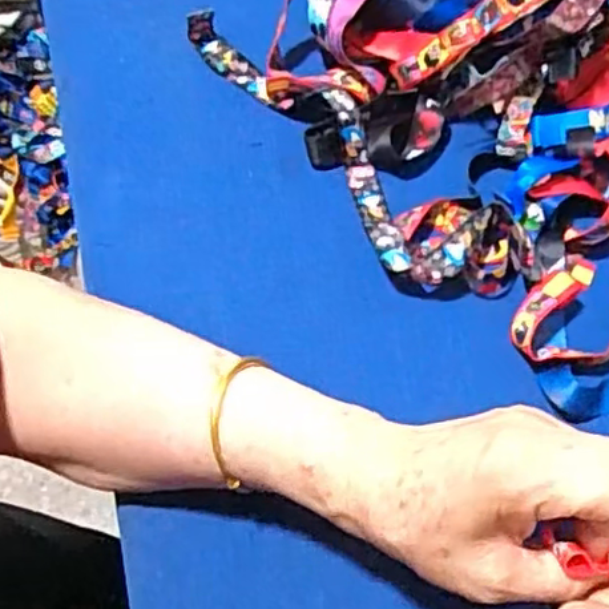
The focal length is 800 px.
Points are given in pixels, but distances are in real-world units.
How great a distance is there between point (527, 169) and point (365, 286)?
12.9 centimetres

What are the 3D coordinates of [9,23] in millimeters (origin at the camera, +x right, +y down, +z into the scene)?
(-401, -384, 1104)

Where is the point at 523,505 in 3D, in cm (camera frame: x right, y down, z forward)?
(8.6, 7.9, 31.0)

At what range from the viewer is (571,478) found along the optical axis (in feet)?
1.01

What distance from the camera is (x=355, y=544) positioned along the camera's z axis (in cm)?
40.6

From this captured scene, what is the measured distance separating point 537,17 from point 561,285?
0.17 metres

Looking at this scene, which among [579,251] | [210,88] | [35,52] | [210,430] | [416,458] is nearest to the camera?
[416,458]

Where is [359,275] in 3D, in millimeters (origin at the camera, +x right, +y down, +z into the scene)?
(34, -18, 490)

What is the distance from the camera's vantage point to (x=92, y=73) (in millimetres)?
587

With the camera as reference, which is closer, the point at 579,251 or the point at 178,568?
the point at 178,568

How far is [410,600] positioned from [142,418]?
158 mm

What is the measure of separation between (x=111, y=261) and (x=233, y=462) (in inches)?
7.35

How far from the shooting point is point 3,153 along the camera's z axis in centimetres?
116.3

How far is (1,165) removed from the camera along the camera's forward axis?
1.18 meters

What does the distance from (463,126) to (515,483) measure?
12.16 inches

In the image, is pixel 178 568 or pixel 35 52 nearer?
pixel 178 568

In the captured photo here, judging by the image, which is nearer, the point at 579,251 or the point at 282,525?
the point at 282,525

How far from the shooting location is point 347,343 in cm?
46.8

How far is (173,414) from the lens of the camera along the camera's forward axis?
0.38m

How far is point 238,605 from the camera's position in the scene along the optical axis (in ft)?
1.31

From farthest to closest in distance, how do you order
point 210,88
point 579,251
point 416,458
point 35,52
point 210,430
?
point 35,52 > point 210,88 > point 579,251 > point 210,430 > point 416,458

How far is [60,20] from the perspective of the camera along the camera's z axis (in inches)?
24.63

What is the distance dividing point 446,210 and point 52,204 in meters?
0.84
